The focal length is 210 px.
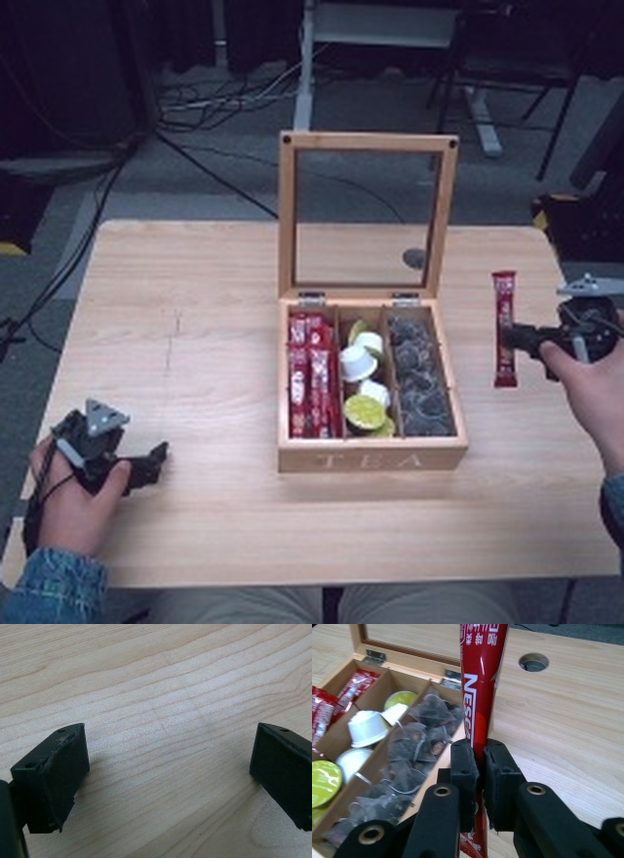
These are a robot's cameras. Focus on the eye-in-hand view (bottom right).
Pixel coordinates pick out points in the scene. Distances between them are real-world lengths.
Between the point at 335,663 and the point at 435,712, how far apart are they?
1.075 ft

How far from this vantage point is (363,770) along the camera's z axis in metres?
0.21

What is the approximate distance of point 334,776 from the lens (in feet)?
0.70

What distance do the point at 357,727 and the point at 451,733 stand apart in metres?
0.11

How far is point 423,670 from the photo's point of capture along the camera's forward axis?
0.27 meters

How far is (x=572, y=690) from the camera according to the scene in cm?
32.5

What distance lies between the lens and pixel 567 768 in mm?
263

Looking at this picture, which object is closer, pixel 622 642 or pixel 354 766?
pixel 354 766

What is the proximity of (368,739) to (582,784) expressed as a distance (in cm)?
25.3

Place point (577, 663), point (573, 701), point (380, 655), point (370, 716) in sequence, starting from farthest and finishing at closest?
point (577, 663) > point (573, 701) > point (380, 655) > point (370, 716)

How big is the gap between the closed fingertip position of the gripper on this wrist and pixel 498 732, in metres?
0.19

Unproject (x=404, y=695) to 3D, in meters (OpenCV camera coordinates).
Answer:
(-0.085, -0.060, 0.276)

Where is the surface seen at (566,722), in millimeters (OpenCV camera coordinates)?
(134, -26, 298)

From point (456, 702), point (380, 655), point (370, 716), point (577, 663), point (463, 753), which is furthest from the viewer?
point (577, 663)

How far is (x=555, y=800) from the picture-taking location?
6.6cm

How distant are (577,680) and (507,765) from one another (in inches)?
12.46

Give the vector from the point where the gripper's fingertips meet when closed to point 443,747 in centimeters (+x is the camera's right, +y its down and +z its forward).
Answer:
(-2.9, 0.0, 11.4)

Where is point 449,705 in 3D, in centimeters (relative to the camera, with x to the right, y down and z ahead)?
(-2.4, -4.3, 25.9)

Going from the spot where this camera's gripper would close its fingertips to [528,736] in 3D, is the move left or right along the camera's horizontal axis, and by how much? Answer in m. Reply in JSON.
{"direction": "right", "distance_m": 0.079}

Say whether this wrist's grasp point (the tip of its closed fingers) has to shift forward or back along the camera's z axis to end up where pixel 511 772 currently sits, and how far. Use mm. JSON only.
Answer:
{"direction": "back", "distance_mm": 36}

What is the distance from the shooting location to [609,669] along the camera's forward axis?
341 mm

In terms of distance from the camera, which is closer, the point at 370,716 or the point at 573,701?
the point at 370,716

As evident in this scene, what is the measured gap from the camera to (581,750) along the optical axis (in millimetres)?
274

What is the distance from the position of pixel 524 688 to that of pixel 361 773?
10.27 inches

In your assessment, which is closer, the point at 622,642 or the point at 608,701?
the point at 608,701

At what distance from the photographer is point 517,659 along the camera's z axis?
37.4 cm

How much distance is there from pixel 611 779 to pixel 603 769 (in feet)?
0.04
